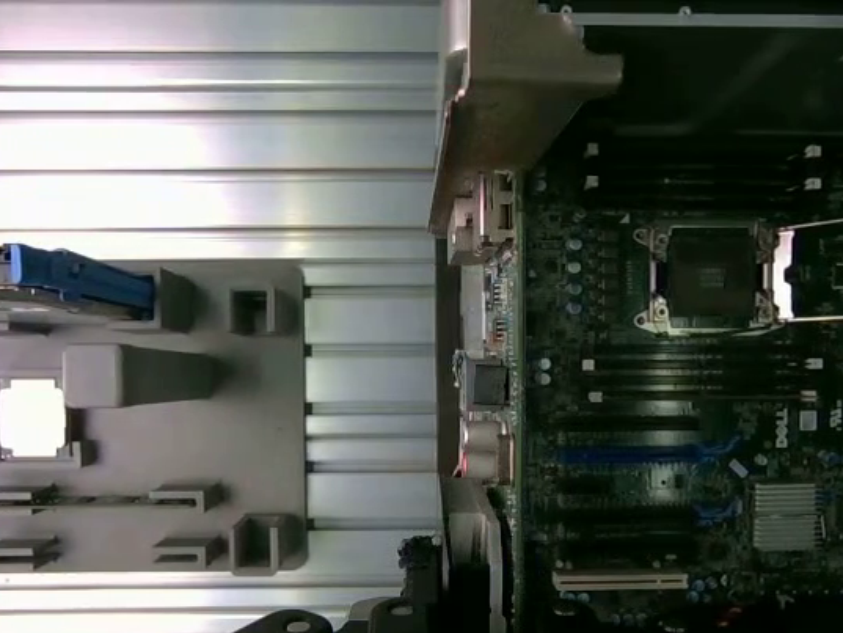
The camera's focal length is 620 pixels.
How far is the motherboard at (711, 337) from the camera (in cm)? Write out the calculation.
Actual size ≈ 30.4 cm
Edges: (711, 142), (711, 600)
Apparent size = 600 - 142 = 458 px
Distance = focal length × actual size / apparent size = 620 × 30.4 / 458 = 41.2 cm
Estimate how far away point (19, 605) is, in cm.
42.6
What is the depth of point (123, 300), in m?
0.345
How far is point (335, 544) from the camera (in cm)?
42.6
